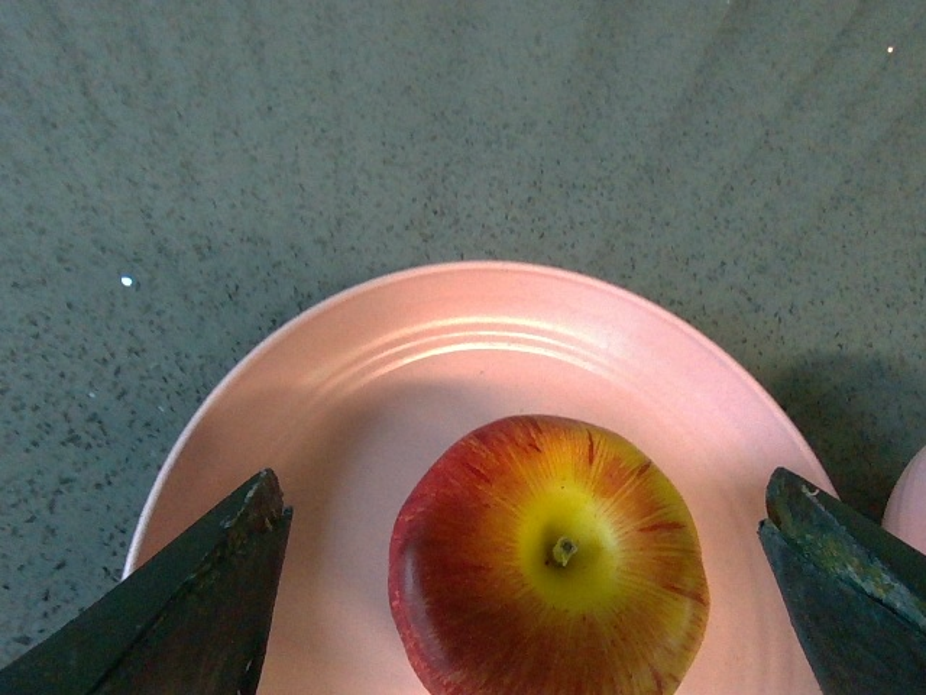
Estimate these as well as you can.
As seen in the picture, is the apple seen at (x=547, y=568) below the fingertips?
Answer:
yes
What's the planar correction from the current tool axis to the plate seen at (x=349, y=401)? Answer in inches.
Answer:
1.8 inches to the left, 1.4 inches down
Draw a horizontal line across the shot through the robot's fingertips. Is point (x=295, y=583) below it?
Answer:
yes
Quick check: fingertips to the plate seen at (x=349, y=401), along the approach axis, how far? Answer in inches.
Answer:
2.9 inches
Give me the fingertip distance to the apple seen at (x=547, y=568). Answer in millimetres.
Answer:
24 millimetres
